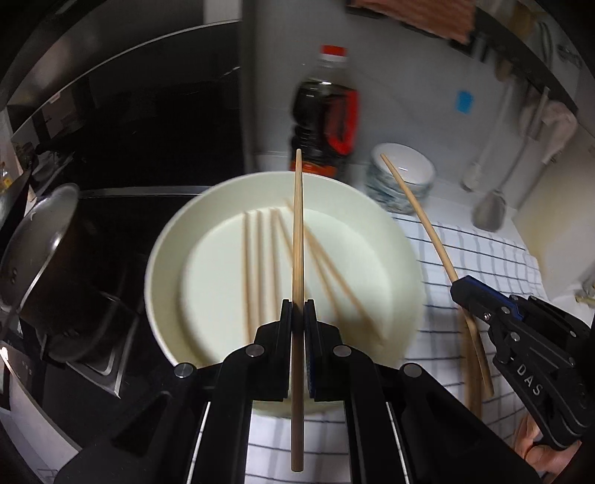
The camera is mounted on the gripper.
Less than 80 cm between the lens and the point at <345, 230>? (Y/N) Y
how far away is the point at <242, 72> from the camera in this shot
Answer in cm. 23.8
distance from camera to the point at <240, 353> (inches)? 3.0
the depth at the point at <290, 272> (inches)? 10.8
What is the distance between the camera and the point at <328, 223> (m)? 0.327
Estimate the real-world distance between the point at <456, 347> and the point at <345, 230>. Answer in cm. 24.1
